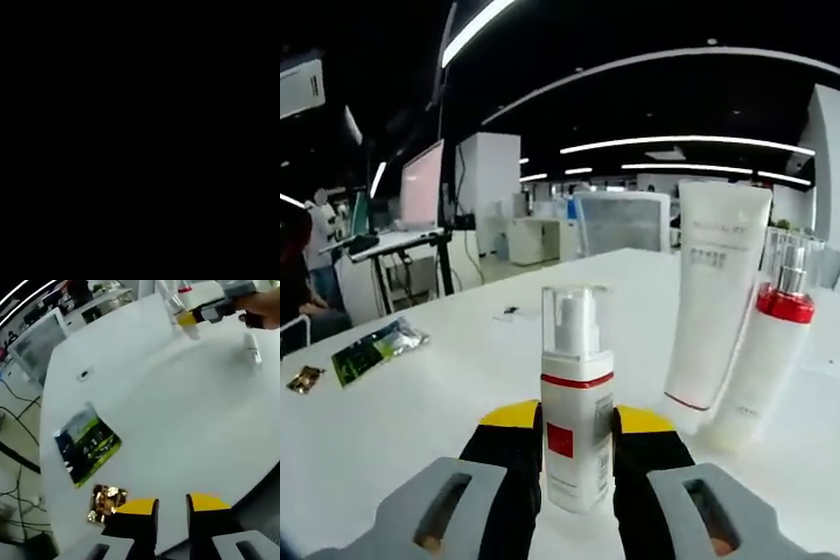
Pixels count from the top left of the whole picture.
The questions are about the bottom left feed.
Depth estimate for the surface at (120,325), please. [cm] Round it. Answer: ~64 cm.
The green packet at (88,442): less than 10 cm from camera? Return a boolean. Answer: False
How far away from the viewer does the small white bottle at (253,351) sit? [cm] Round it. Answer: ~24 cm.
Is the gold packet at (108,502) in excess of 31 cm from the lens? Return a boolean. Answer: False
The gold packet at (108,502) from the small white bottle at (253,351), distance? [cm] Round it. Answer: ~36 cm.
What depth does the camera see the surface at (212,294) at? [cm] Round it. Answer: ~61 cm.
